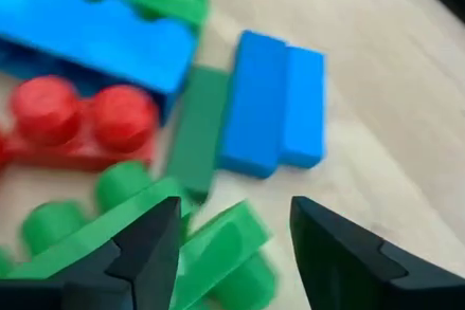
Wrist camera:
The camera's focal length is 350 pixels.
Input: If the image were wrongly displayed as its mirror image, which way would one look from the blue brick @ (14, 22) to find the long green brick @ (191, 167), right or left?
Output: left
Input: If y increases upward from the bottom of the image, is the y of the blue brick @ (14, 22) minus the y of the slim blue bar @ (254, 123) positive or negative?
Output: positive
Input: Poking the blue brick @ (14, 22) so it moves toward the image's vertical centre line: right or left side?
Output: left
